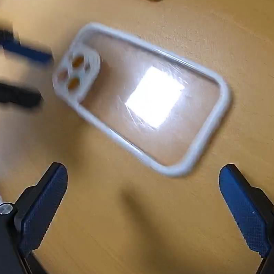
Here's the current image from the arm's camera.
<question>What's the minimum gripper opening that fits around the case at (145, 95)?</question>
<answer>My estimate is 2.7 inches.</answer>
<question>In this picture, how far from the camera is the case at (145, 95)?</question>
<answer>Around 5.5 inches.</answer>
